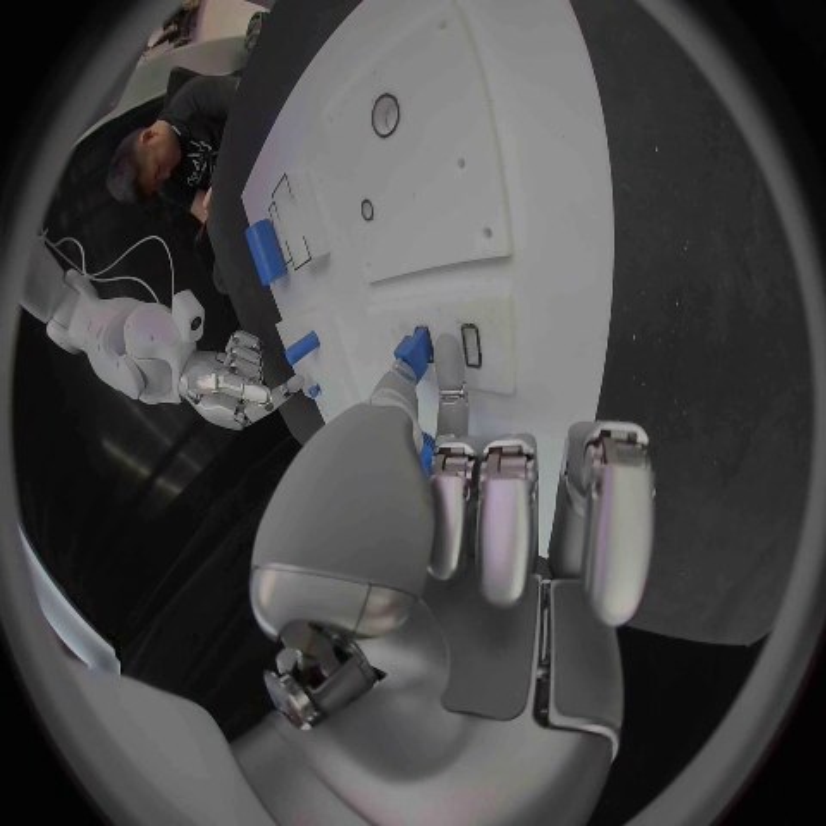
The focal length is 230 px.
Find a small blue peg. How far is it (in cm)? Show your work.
Pixel: (413, 350)
Endpoints: (406, 336), (430, 364)
Span in pixels = sqrt((430 - 406)^2 + (364 - 336)^2) = 37 px
Physical span ≈ 2.3 cm
Distance = focal length * physical span / span in pixels = 230 * 2.3 / 37 = 14.3 cm
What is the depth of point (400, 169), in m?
0.107
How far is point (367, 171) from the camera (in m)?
0.118
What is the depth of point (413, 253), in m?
0.132
